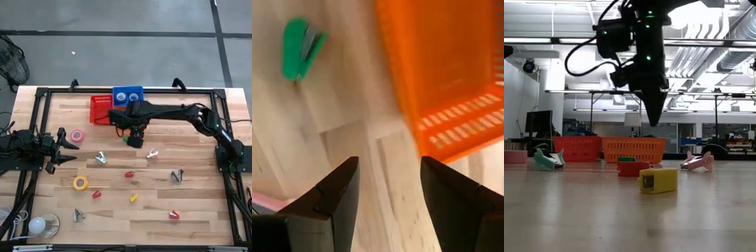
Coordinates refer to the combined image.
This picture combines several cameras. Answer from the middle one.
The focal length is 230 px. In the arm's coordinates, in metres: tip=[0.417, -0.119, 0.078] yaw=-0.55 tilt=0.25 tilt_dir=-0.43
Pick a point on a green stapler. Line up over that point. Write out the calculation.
Green stapler: pixel (300, 47)
Where the gripper would land: (360, 117)
Gap right in the picture ≈ -0.041 m
Gap up in the picture ≈ 0.053 m
Picture right, in the arm's axes = (cos(yaw), sin(yaw)) = (cos(-0.55), sin(-0.55)) = (0.853, -0.523)
Picture up, in the arm's axes = (-sin(yaw), cos(yaw)) = (0.523, 0.853)
Move = gap right * picture right + gap up * picture up = -0.041 * (0.853, -0.523) + 0.053 * (0.523, 0.853) = (-0.007, 0.067) m
New position = tip + move = (0.417, -0.119) + (-0.007, 0.067) = (0.410, -0.052) m
Distance to move = sqrt((-0.007)^2 + 0.067^2) = 0.067 m
Lined up already (within 0.02 m)? 0.067 >= 0.02, so no
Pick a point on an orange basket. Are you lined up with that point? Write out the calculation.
Orange basket: pixel (472, 76)
Where the gripper would land: (360, 117)
Gap right in the picture ≈ 0.100 m
Gap up in the picture ≈ 0.031 m
Picture right, in the arm's axes = (cos(yaw), sin(yaw)) = (cos(-0.55), sin(-0.55)) = (0.853, -0.523)
Picture up, in the arm's axes = (-sin(yaw), cos(yaw)) = (0.523, 0.853)
Move = gap right * picture right + gap up * picture up = 0.100 * (0.853, -0.523) + 0.031 * (0.523, 0.853) = (0.102, -0.026) m
New position = tip + move = (0.417, -0.119) + (0.102, -0.026) = (0.519, -0.145) m
Distance to move = sqrt(0.102^2 + (-0.026)^2) = 0.105 m
Lined up (within 0.02 m)? 0.105 >= 0.02, so no
